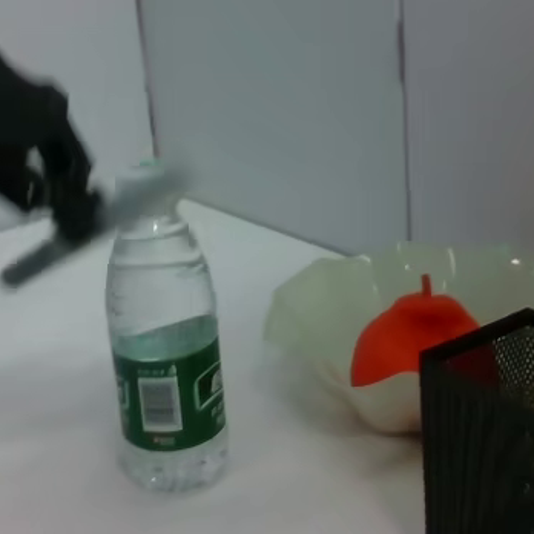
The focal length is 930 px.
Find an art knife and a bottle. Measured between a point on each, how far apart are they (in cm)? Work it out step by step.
Art knife: at (105, 218), depth ≈ 49.7 cm
Bottle: at (164, 367), depth ≈ 48.6 cm
Gap in the image plane ≈ 8.4 cm
Depth gap = 49.7 - 48.6 = 1.1 cm
Straight-line distance = sqrt(gap in the image plane^2 + depth gap^2) = sqrt(8.4^2 + 1.1^2) = 8.5 cm
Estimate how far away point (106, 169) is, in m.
1.048
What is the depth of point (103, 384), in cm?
63.9
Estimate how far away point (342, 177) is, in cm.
80.6
